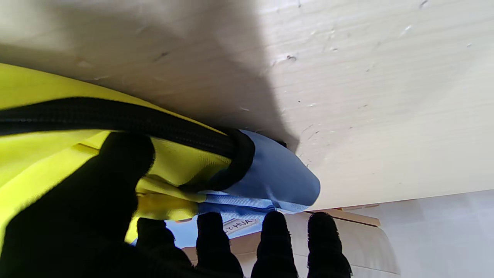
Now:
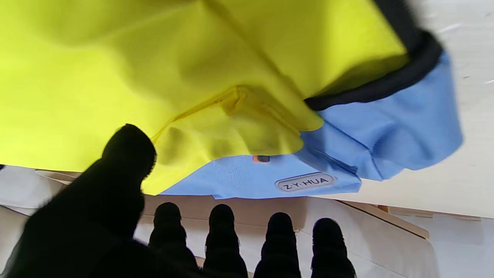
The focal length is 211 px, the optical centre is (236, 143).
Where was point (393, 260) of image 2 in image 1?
[354, 254]
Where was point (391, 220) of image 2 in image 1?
[345, 217]
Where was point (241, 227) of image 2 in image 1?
hidden
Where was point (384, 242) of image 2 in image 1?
[344, 239]
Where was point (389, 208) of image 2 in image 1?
[342, 206]
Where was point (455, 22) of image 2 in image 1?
[283, 104]
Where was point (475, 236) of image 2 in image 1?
[416, 213]
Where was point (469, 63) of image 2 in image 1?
[314, 122]
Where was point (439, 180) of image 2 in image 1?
[358, 184]
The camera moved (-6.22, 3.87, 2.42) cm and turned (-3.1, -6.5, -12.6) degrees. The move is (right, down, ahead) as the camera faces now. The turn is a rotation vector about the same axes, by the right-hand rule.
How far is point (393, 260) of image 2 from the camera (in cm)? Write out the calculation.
Match in image 1: (354, 254)
Lens distortion: small
Corrected for the turn = (354, 254) rotated by (3.1, 6.5, 12.6) degrees = (355, 273)
Shift in x = 355 - 393 = -38 px
Pixels from centre = 355 - 236 = 119 px
Depth = (focal length * move right - pixels from centre * move ahead) / shift = (211 * (-6.22) - 119 * 2.42) / (-38) = (-1312.42 - 287.98) / (-38) = -1600.4 / (-38) = 42.1 cm
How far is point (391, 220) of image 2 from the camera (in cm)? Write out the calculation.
Match in image 1: (345, 217)
Lens distortion: small
Corrected for the turn = (345, 217) rotated by (3.1, 6.5, 12.6) degrees = (355, 234)
Shift in x = 355 - 391 = -36 px
Pixels from centre = 355 - 236 = 119 px
Depth = (focal length * move right - pixels from centre * move ahead) / shift = (211 * (-6.22) - 119 * 2.42) / (-36) = (-1312.42 - 287.98) / (-36) = -1600.4 / (-36) = 44.5 cm
